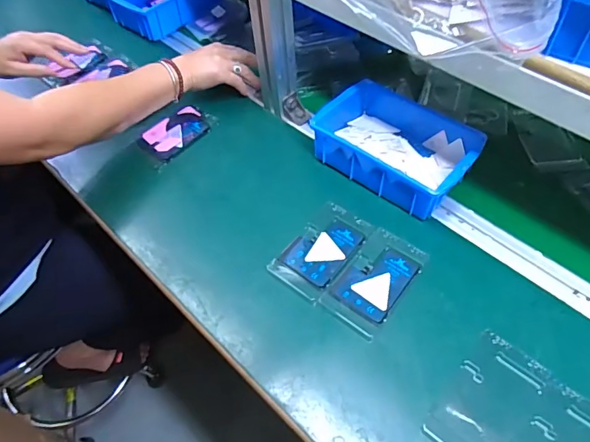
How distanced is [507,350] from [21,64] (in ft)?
2.440

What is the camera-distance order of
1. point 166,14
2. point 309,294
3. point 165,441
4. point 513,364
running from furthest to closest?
point 165,441
point 166,14
point 309,294
point 513,364

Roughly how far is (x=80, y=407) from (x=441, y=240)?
39.13 inches

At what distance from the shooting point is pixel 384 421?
0.444 m

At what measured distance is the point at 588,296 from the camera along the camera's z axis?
50.6 cm

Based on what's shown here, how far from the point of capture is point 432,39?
440 mm

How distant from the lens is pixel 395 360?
1.554ft

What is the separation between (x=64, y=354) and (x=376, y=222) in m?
0.711

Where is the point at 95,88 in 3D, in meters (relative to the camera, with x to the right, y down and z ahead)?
(-0.255, -0.170, 0.579)

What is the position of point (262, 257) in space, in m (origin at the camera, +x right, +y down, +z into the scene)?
(-0.042, 0.046, 0.575)

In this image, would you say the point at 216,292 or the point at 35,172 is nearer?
the point at 216,292

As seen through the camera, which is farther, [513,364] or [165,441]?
[165,441]

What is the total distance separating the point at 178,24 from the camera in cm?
82.7

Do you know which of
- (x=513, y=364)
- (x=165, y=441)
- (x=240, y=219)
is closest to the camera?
(x=513, y=364)

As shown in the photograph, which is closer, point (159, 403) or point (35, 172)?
point (35, 172)

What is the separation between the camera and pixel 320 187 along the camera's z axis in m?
0.640

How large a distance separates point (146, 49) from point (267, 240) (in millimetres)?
492

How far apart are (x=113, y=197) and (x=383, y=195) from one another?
36.0 cm

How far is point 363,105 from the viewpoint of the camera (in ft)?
2.192

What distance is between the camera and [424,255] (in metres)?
0.531

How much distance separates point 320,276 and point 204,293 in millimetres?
137

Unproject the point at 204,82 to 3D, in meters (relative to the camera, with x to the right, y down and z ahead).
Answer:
(-0.135, -0.207, 0.672)

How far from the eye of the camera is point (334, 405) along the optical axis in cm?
45.5
